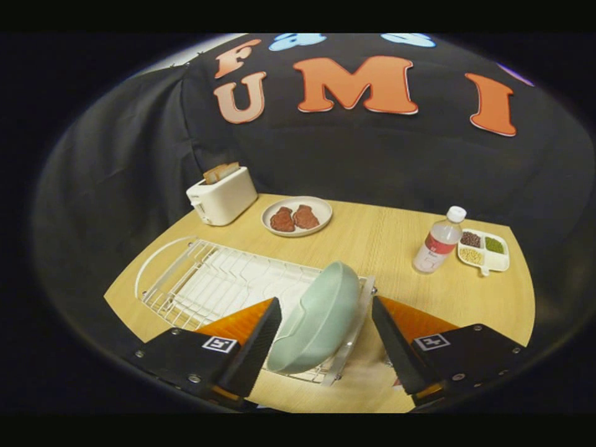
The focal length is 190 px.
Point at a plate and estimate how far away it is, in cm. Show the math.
Location: (321, 208)
Edges: (261, 216), (331, 216)
Size in the image = 331 − 261 = 70 px
True size ≈ 20.0 cm
Depth = focal length × true size ÷ size in the image = 190 × 20.0 ÷ 70 = 54.3 cm
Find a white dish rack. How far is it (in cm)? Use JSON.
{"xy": [219, 278], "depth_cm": 37.9}
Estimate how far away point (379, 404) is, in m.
0.207
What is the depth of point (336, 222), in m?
0.495
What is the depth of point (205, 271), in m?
0.390
